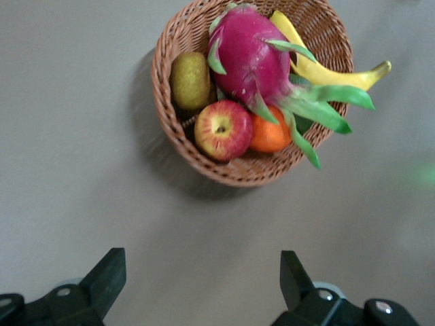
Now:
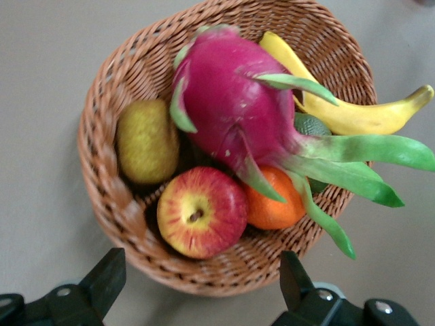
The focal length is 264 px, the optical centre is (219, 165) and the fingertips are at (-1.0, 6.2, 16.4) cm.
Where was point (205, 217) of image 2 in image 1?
[226, 130]
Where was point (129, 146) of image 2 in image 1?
[181, 80]
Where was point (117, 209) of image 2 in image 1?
[173, 119]
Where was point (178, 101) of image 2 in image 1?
[215, 53]
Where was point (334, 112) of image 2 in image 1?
[319, 76]
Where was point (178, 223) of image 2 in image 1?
[209, 132]
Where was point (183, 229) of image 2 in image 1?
[212, 137]
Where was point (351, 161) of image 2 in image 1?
[322, 102]
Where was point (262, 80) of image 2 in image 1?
[270, 43]
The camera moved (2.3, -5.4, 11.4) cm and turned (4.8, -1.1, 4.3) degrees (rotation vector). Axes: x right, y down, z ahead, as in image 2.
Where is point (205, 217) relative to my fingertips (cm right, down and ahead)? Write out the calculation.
In image 1: (226, 130)
Lens distortion: small
Corrected for the turn = (226, 130) rotated by (-4.8, 1.1, -4.3) degrees = (229, 152)
Parallax in y = 152 - 217 = -65 px
Pixels from centre = 152 - 165 = -13 px
Depth = (focal length · move down - pixels from centre · move ahead) / parallax = (264 · (-5.4) - (-13) · 11.4) / (-65) = (-1425.6 - (-148.2)) / (-65) = -1277.4 / (-65) = 19.7 cm
Right of the camera = (x - centre x) · depth / focal length = (205 - 219) · 19.7 / 264 = -1.0 cm
Down from the camera = (y - centre y) · depth / focal length = (217 - 165) · 19.7 / 264 = 3.9 cm
From the fingertips = (right, down, depth) - fingertips = (-1.0, 3.9, 19.7) - (-1.0, 6.2, 16.4) = (0.0, -2.3, 3.3) cm
Would the fingertips close on that exact spot? no
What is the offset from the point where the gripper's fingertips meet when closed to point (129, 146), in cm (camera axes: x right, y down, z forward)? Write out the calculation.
In image 1: (181, 80)
Lens distortion: small
Corrected for the turn = (181, 80) rotated by (-4.8, 1.1, -4.3) degrees = (182, 107)
Parallax in x = 182 - 129 = 53 px
Pixels from centre = 182 - 219 = -37 px
Depth = (focal length · move right - pixels from centre · move ahead) / parallax = (264 · 2.3 - (-37) · 11.4) / 53 = (607.2 - (-421.8)) / 53 = 1029 / 53 = 19.4 cm
Right of the camera = (x - centre x) · depth / focal length = (129 - 219) · 19.4 / 264 = -6.6 cm
Down from the camera = (y - centre y) · depth / focal length = (146 - 165) · 19.4 / 264 = -1.4 cm
From the fingertips = (right, down, depth) - fingertips = (-6.6, -1.4, 19.4) - (-1.0, 6.2, 16.4) = (-5.6, -7.6, 3.0) cm
Would the fingertips close on that exact spot? no
